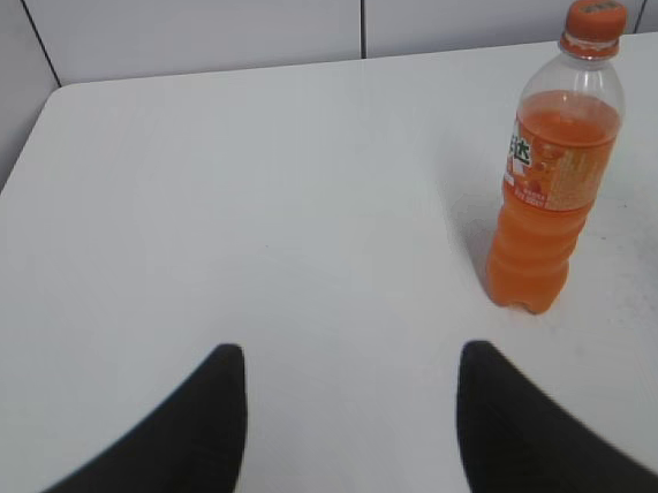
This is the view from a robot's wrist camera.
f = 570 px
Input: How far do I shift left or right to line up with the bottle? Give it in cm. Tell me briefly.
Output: It comes to 12.6 cm to the right.
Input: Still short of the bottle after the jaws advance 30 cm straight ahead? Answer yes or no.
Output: no
